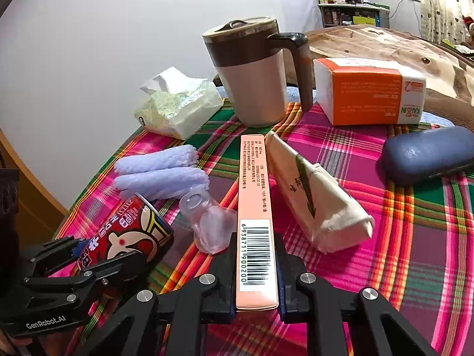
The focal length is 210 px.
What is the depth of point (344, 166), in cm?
18.1
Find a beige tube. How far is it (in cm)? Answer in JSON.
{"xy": [318, 198], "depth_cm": 11.9}
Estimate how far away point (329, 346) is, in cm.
4.4
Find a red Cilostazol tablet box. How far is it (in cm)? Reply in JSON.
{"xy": [255, 215], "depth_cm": 9.1}
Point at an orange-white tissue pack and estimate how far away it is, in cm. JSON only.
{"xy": [368, 92], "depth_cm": 17.2}
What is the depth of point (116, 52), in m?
0.716
